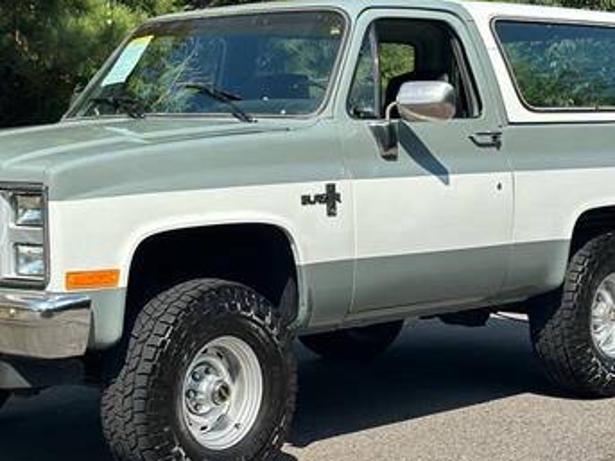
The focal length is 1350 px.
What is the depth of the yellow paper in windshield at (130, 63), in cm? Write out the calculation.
Edge pixels: (101, 86), (154, 36)
True span ~ 38.1 cm
Span in the image = sqrt((154 - 101)**2 + (86 - 36)**2) = 73 px
Depth = focal length * true span / span in the image = 1350 * 38.1 / 73 = 704.6 cm
